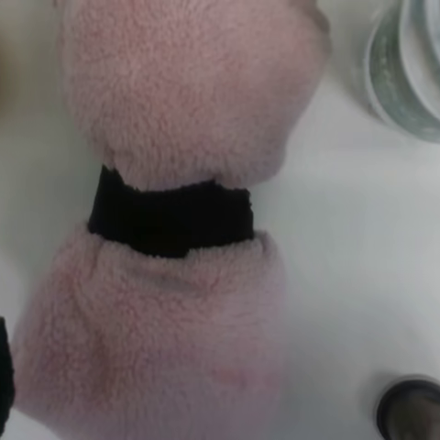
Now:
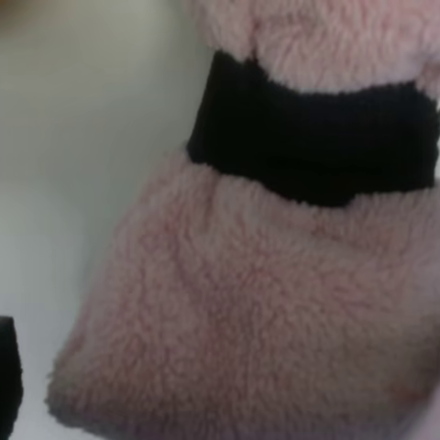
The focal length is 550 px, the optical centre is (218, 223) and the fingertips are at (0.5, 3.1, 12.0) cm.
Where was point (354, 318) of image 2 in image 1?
[181, 328]
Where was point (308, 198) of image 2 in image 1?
[160, 253]
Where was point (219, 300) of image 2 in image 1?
[99, 323]
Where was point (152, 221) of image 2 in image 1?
[57, 273]
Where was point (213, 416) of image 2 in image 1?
[95, 395]
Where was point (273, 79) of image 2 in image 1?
[125, 184]
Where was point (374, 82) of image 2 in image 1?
[183, 184]
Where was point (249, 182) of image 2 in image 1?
[121, 245]
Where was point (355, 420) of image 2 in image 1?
[190, 394]
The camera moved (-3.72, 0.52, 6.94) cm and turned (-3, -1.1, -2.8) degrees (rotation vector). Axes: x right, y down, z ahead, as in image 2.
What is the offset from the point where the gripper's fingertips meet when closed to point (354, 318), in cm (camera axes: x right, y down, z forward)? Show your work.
In image 1: (181, 328)
Lens distortion: small
Corrected for the turn = (181, 328) rotated by (3, 1.1, 2.8) degrees = (188, 297)
Disparity in x = 188 - 354 = -166 px
Pixels from centre = 188 - 218 = -30 px
Depth = (focal length * move right - pixels from centre * move ahead) / disparity = (550 * (-3.72) - (-30) * 6.94) / (-166) = (-2046 - (-208.2)) / (-166) = -1837.8 / (-166) = 11.1 cm
Right of the camera = (x - centre x) * depth / focal length = (354 - 218) * 11.1 / 550 = 2.7 cm
Down from the camera = (y - centre y) * depth / focal length = (318 - 223) * 11.1 / 550 = 1.9 cm
From the fingertips = (right, down, depth) - fingertips = (2.7, 1.9, 11.1) - (0.5, 3.1, 12.0) = (2.2, -1.2, -0.9) cm
Between the fingers? maybe
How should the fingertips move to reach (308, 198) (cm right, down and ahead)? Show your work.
In image 1: (160, 253)
Lens distortion: small
Corrected for the turn = (160, 253) rotated by (3, 1.1, 2.8) degrees = (170, 222)
Disparity in x = 170 - 308 = -138 px
Pixels from centre = 170 - 218 = -48 px
Depth = (focal length * move right - pixels from centre * move ahead) / disparity = (550 * (-3.72) - (-48) * 6.94) / (-138) = (-2046 - (-333.12)) / (-138) = -1712.88 / (-138) = 12.4 cm
Right of the camera = (x - centre x) * depth / focal length = (308 - 218) * 12.4 / 550 = 2.0 cm
Down from the camera = (y - centre y) * depth / focal length = (198 - 223) * 12.4 / 550 = -0.6 cm
From the fingertips = (right, down, depth) - fingertips = (2.0, -0.6, 12.4) - (0.5, 3.1, 12.0) = (1.5, -3.7, 0.4) cm
Between the fingers? no
